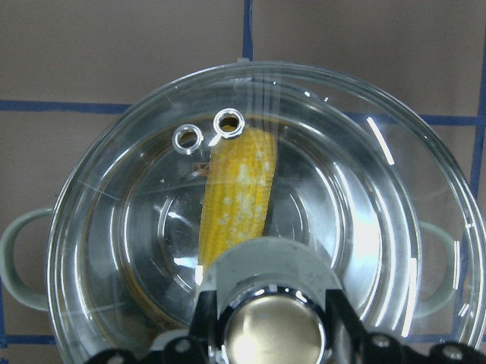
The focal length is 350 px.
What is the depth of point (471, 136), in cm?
36.0
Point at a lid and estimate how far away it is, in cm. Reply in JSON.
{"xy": [373, 197], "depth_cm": 24.2}
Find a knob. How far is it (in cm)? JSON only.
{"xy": [273, 333], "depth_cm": 13.7}
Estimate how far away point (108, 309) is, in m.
0.228
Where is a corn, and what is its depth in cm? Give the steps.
Pixel: (238, 197)
Edges: (204, 195), (268, 205)
Apparent span = √((268 - 204)² + (205 - 195)²) = 65 px
Actual span ≈ 4.9 cm
Depth = focal length × actual span / apparent span = 350 × 4.9 / 65 = 26.4 cm
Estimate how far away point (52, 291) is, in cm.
19.9
